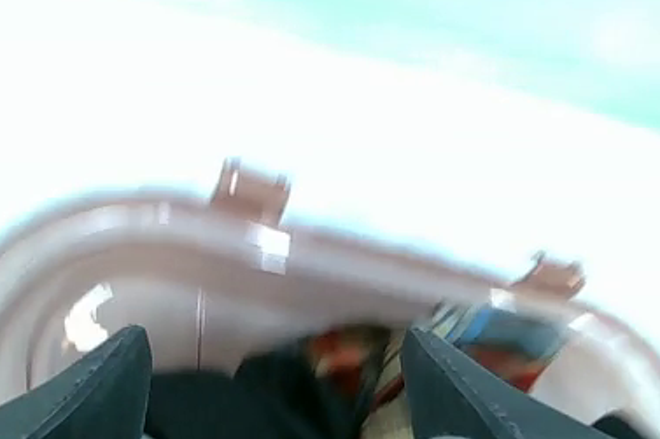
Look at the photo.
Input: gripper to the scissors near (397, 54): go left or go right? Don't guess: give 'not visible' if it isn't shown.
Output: not visible
